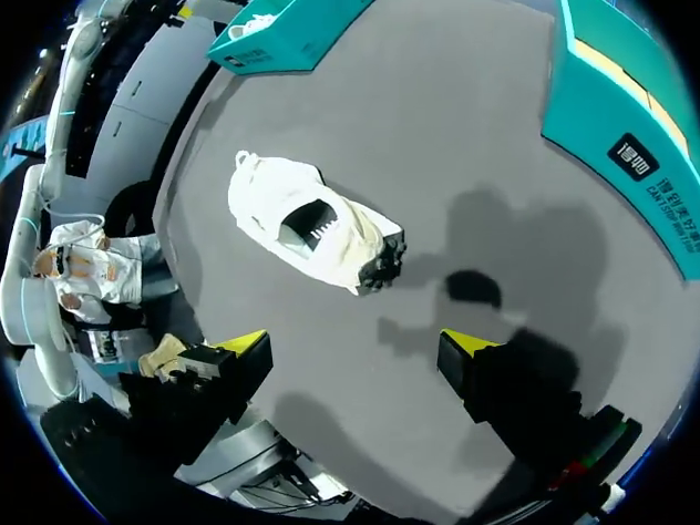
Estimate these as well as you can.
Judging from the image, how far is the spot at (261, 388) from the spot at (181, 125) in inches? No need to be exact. Roughly 100 inches
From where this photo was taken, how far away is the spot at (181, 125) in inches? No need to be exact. Roughly 63 inches
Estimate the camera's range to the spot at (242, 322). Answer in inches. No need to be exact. Roughly 15 inches
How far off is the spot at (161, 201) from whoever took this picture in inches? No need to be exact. Roughly 26 inches
